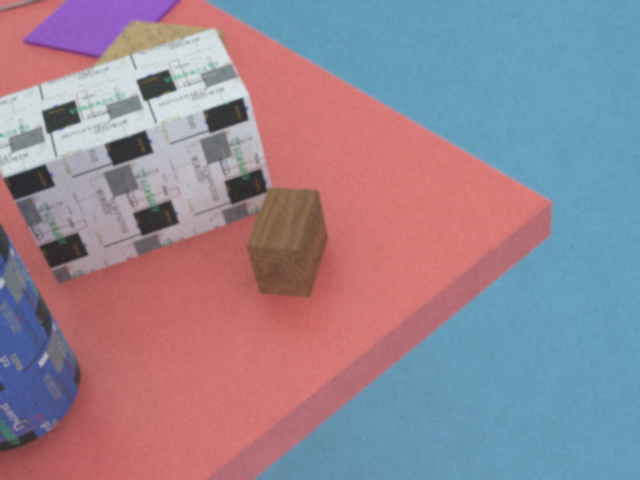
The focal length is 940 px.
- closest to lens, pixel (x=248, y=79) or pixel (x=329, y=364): pixel (x=329, y=364)
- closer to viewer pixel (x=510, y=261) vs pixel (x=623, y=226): pixel (x=510, y=261)
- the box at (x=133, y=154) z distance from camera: 473mm
